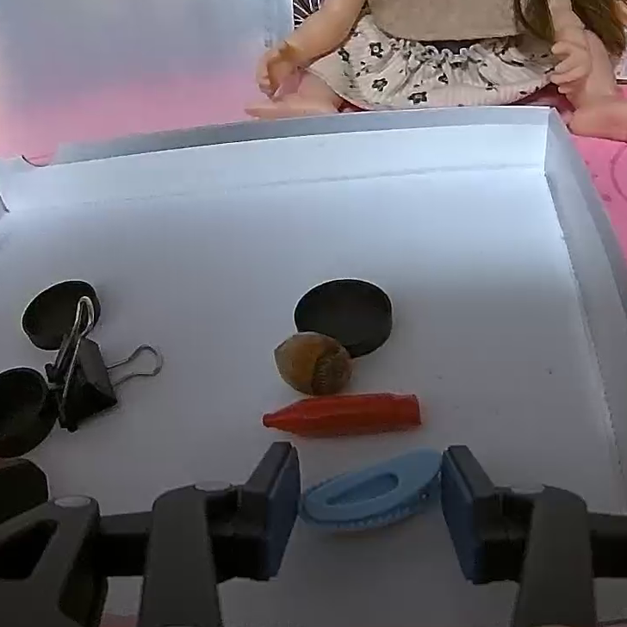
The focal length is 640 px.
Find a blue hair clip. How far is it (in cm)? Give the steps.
Position in the image: (366, 498)
Opposite edges: (366, 467), (386, 525)
Size in pixels = sqrt((386 - 366)^2 + (525 - 467)^2) = 61 px
Actual size ≈ 1.6 cm
Depth = focal length * actual size / size in pixels = 640 * 1.6 / 61 = 16.8 cm
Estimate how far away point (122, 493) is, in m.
0.178
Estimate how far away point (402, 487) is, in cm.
16.1
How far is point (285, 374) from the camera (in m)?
0.197
